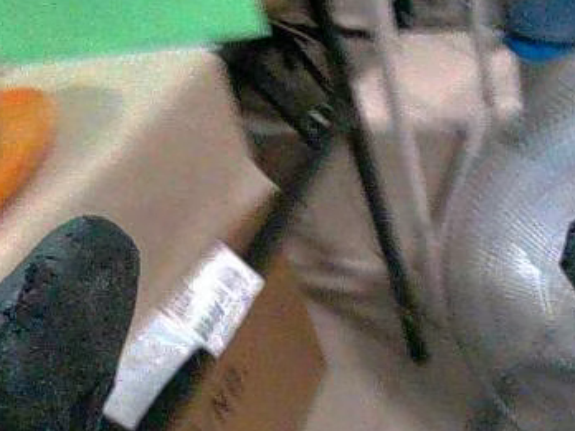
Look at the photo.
> Where along the depth axis is pixel [235, 423], counting from the camera?
79.4 cm
> Where along the depth axis is pixel [35, 316], counting from the camera?
7.3 cm
> Where along the depth axis is pixel [131, 258], counting from the camera?
10.0 cm
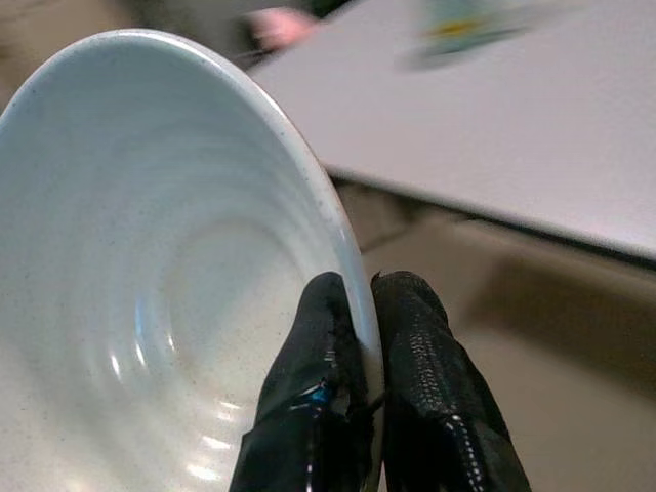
> Where along the depth axis is the bowl at [155, 277], counting from the camera?
14.5 cm
> Where along the depth axis is pixel [231, 206], counting from the camera?
12.5 cm
> Where along the depth axis is pixel [195, 171], counting from the camera?
12.4 cm
